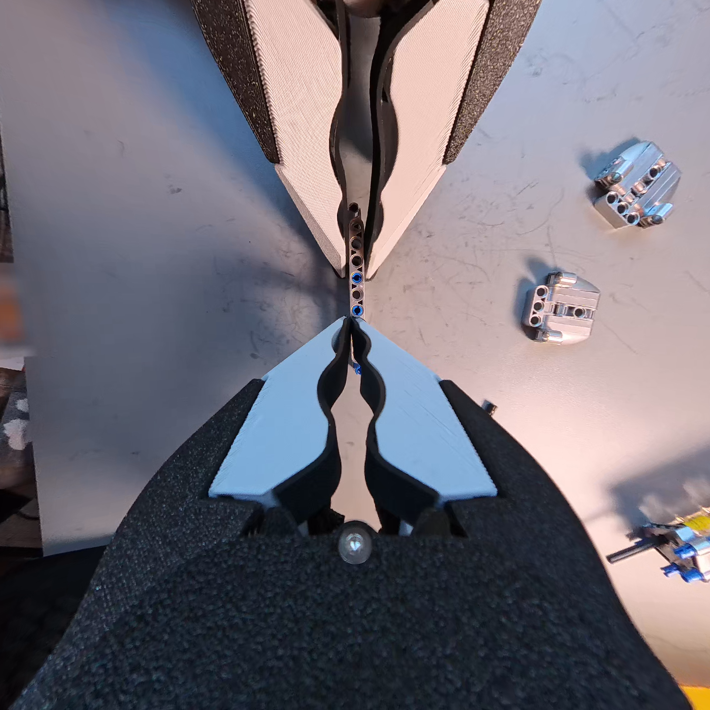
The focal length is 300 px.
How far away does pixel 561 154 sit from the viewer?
16.5 centimetres

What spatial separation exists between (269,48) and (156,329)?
0.147m

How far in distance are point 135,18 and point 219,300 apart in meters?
0.145

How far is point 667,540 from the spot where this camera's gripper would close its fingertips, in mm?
225

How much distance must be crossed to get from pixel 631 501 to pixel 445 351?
160 mm

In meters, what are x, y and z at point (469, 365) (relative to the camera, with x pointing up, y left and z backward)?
(-0.006, -0.069, -0.180)

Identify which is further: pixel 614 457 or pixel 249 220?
pixel 614 457

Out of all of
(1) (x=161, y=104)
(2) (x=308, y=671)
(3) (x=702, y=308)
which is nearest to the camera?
(2) (x=308, y=671)

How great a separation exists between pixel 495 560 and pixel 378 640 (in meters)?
0.023

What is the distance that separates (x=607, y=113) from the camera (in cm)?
16.2

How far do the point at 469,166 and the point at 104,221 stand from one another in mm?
204

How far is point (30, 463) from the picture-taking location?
0.194 meters

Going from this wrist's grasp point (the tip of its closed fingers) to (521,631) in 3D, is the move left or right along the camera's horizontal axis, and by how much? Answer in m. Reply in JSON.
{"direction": "right", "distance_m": 0.024}

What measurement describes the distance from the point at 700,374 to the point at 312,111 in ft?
0.848

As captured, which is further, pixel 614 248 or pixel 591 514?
pixel 591 514

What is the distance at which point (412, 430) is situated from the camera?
0.260ft

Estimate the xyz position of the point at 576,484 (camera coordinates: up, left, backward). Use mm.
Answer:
(-83, -143, -192)

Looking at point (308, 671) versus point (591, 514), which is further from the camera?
point (591, 514)

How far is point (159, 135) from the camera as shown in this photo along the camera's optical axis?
0.523ft

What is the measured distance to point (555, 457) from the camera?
0.189 metres

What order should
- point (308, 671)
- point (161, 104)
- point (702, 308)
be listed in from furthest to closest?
point (702, 308) > point (161, 104) > point (308, 671)

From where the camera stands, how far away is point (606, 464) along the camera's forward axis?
0.625ft

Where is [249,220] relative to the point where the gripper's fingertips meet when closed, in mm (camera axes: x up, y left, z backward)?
(60, 59, -14)

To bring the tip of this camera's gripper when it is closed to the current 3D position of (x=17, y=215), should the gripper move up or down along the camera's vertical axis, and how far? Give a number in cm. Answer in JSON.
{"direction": "up", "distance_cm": 6.2}

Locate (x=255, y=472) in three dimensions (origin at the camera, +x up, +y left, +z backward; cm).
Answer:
(-2.7, 2.3, -6.8)

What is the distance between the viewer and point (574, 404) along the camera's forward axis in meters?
0.185

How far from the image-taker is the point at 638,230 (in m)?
0.171
